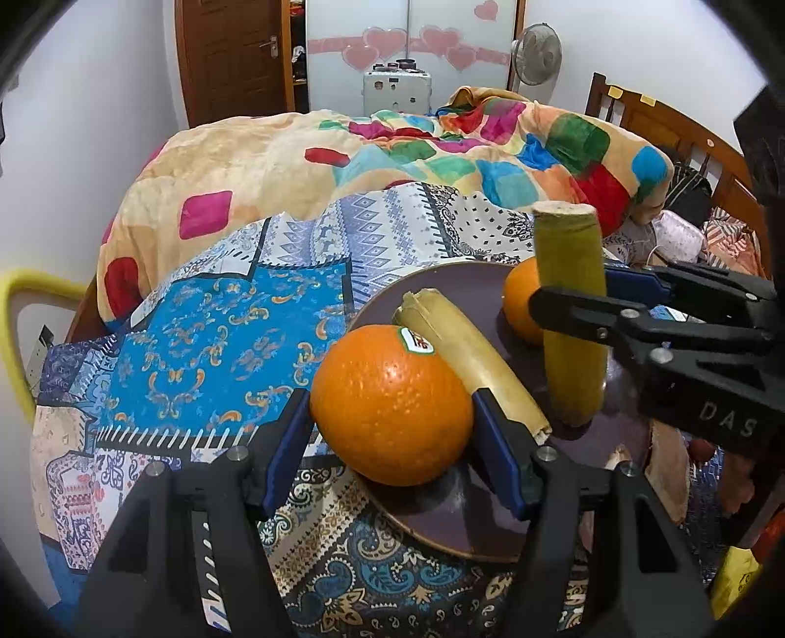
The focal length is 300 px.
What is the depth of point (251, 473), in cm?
6.7
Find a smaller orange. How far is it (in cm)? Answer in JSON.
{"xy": [521, 282], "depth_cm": 17.3}
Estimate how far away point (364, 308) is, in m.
0.19
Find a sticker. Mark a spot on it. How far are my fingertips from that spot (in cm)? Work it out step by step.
Where the fingertips would meet: pixel (393, 395), depth ≈ 13.1 cm
Sticker: pixel (415, 344), depth ≈ 10.3 cm
Ahead = object depth − fingertip depth = 10.3 − 13.1 = -2.8 cm
Right of the fingertips ≈ 0.8 cm
Down from the fingertips ≈ -2.5 cm
Distance = √(ahead² + right² + down²) = √((-2.8)² + 0.8² + (-2.5)²) = 3.8 cm
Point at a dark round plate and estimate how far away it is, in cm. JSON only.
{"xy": [454, 512], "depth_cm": 11.3}
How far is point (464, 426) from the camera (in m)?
0.10
